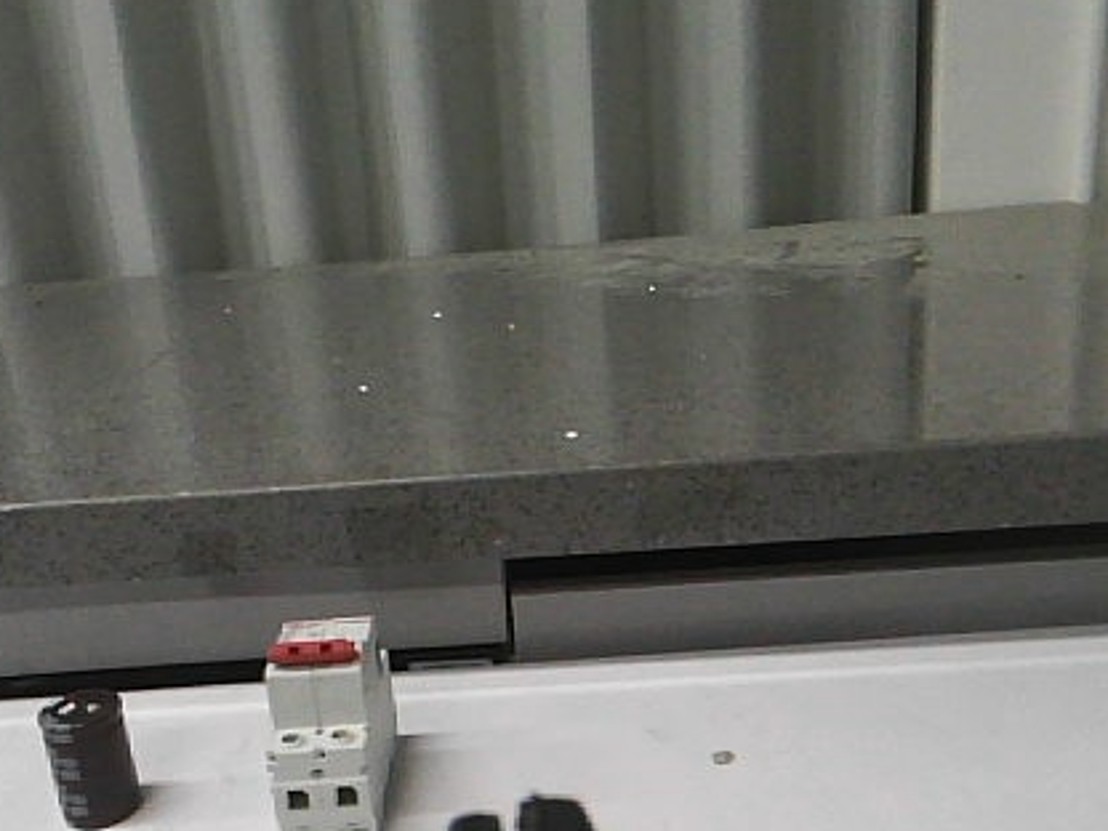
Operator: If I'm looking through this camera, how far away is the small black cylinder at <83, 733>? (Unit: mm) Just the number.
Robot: 494
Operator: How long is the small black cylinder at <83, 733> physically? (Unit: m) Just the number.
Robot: 0.052
